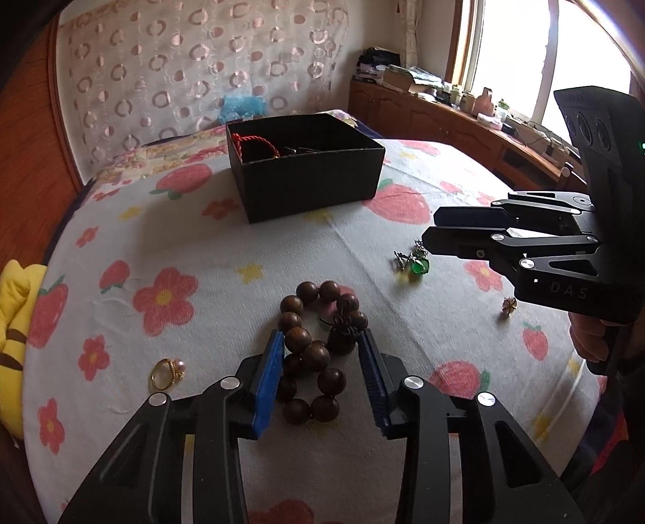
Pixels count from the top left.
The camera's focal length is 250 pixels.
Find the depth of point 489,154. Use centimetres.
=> 99.2
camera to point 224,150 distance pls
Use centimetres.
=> 95.8
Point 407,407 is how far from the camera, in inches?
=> 2.6
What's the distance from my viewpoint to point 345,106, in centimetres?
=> 193.0
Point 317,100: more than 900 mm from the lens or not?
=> yes
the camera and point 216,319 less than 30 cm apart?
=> yes
